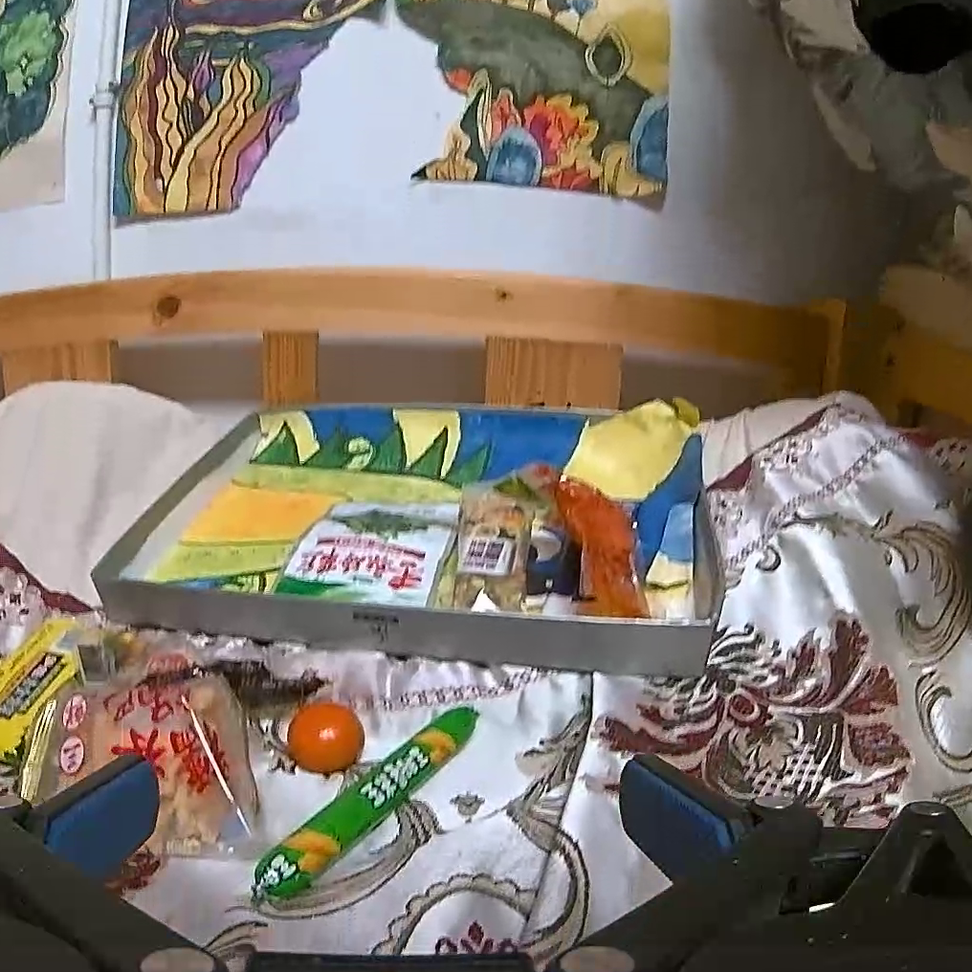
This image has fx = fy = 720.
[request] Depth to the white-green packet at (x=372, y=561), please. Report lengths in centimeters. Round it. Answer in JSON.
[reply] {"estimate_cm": 42}
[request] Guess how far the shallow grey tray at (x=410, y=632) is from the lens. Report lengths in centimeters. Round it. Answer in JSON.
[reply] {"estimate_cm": 36}
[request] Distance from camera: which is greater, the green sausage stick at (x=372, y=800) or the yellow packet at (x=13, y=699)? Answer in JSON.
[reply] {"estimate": "yellow packet"}
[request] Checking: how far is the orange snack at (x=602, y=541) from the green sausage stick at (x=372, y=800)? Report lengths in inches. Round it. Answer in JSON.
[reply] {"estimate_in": 7}
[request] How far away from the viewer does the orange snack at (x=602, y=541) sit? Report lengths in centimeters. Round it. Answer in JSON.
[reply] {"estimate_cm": 35}
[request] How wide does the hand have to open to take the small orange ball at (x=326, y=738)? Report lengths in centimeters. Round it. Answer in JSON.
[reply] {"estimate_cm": 3}
